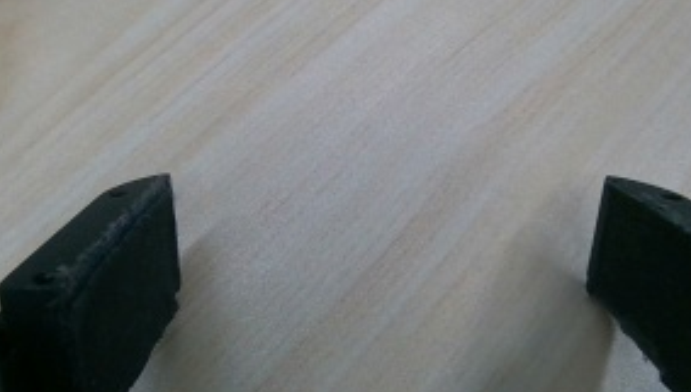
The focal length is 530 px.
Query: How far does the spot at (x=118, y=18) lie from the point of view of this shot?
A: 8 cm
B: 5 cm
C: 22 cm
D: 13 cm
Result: D
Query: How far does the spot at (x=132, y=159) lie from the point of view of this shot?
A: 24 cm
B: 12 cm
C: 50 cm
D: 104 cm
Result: B
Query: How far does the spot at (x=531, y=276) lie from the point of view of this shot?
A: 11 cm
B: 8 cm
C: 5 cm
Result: A
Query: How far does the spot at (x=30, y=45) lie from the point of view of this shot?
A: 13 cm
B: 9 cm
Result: A
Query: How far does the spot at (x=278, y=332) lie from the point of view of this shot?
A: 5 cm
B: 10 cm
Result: B
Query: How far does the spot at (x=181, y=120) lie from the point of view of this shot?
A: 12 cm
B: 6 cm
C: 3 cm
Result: A
